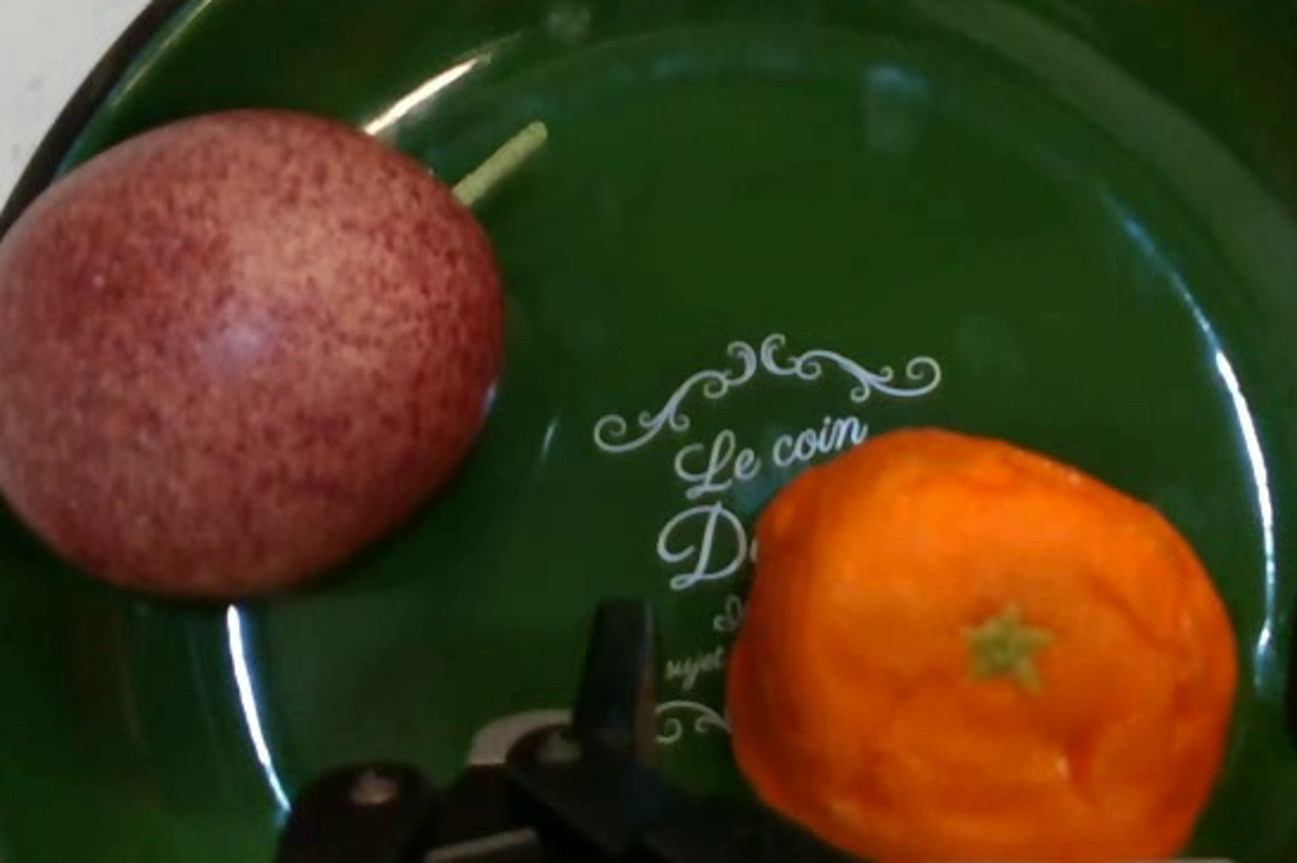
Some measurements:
direct distance the speckled red fruit near (224, 354)–the orange near (985, 641) (cm) = 9.4
